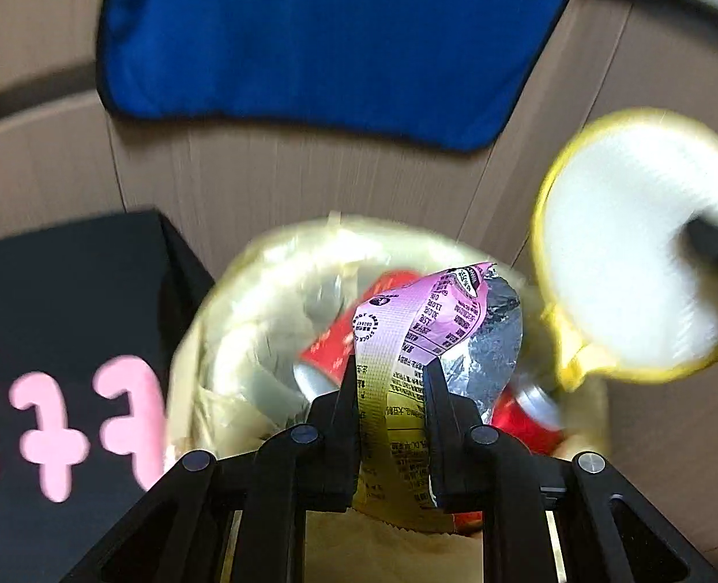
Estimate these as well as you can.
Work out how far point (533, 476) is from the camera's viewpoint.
0.060 m
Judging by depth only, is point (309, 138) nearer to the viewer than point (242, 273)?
No
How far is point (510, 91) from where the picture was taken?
0.275 m
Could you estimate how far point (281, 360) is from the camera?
0.181 m
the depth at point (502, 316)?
0.118 m
